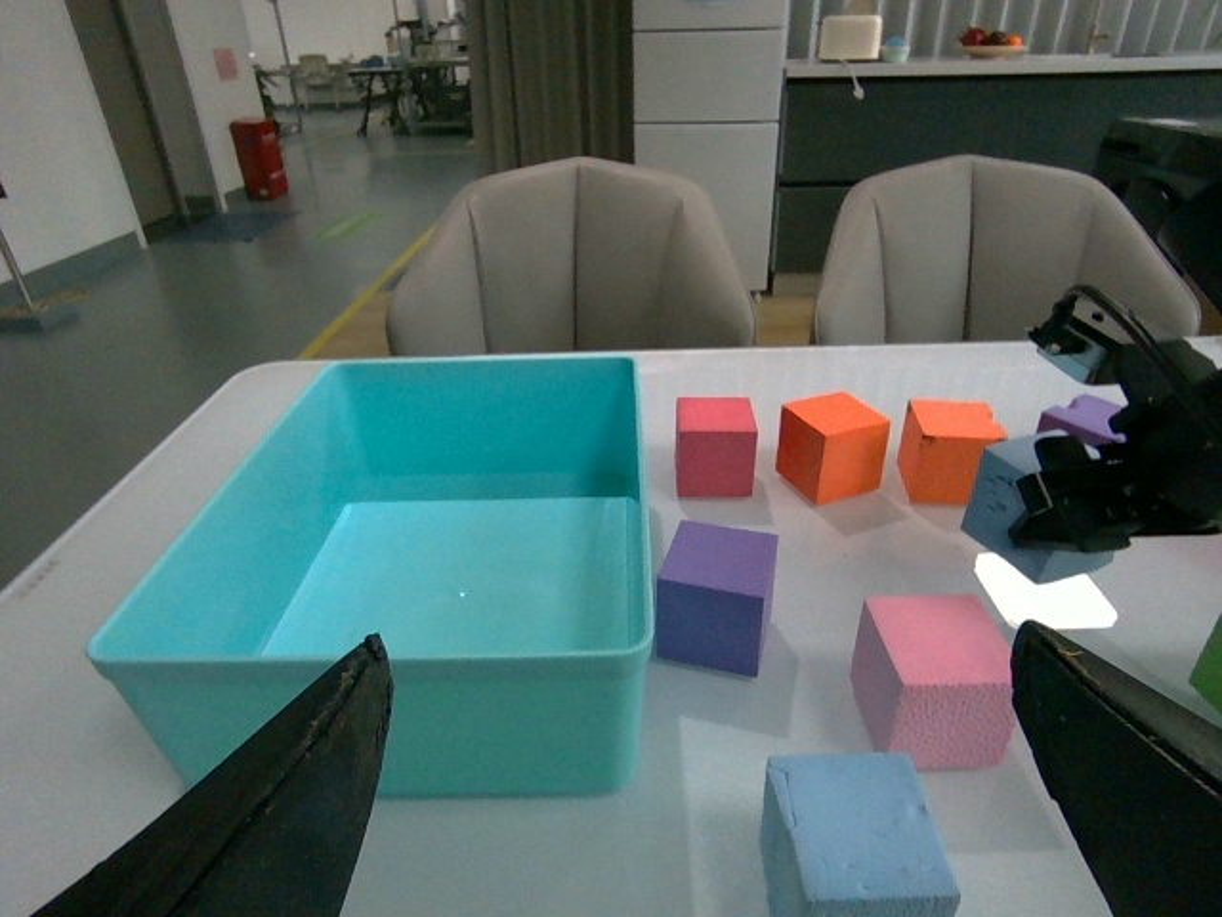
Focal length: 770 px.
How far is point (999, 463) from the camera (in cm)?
42.4
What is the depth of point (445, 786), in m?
0.359
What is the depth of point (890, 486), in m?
0.606
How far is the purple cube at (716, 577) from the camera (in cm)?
43.5
